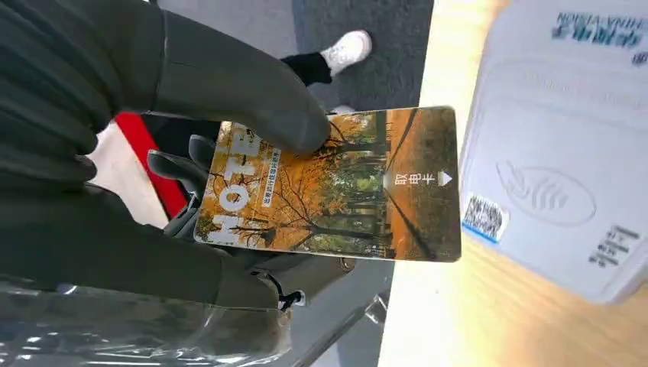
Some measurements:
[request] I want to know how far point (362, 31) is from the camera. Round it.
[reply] approximately 117cm
